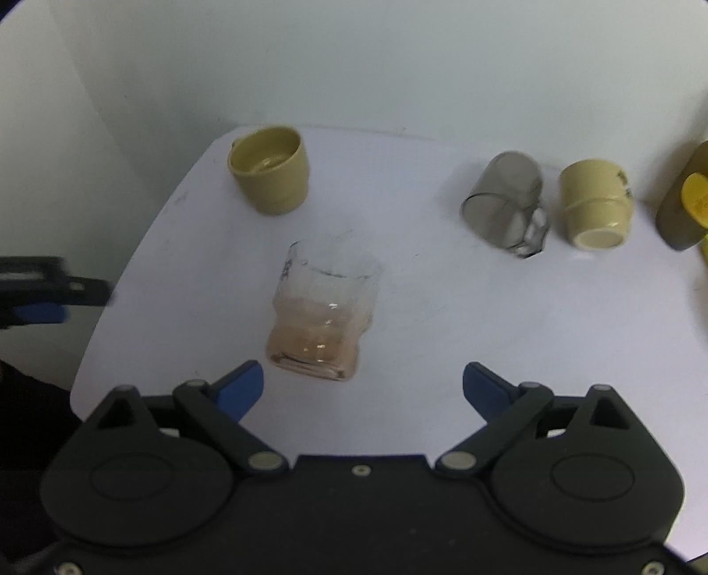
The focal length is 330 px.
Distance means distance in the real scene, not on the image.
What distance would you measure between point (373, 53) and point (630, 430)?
0.412 metres

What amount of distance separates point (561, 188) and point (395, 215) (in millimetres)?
198

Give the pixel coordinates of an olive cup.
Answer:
(270, 168)

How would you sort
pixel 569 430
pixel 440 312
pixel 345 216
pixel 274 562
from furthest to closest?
pixel 345 216
pixel 440 312
pixel 569 430
pixel 274 562

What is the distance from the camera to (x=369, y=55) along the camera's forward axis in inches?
12.22

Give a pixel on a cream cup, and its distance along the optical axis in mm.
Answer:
(595,204), 265 mm

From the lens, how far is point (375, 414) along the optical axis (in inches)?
9.77

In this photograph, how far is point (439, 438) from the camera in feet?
0.767

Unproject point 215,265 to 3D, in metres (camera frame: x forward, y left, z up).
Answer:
(0.329, 0.161, 0.037)

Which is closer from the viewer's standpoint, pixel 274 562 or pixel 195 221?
pixel 274 562

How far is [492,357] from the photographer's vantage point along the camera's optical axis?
0.260 meters

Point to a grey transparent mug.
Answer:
(509, 204)

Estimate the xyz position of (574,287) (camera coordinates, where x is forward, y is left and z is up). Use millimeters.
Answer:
(282, -212, 12)

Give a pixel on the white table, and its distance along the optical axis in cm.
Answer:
(443,319), 28.0 cm

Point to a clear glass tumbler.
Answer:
(325, 310)

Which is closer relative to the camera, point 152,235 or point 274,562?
point 274,562

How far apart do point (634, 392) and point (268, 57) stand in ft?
1.875

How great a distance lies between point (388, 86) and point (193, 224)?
0.297m

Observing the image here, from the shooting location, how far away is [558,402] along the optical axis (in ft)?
0.260

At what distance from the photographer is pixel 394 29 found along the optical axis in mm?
273

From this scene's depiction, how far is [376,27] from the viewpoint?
0.899ft

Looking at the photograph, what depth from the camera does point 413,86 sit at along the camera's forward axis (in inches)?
13.17

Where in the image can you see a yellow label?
[686,204]
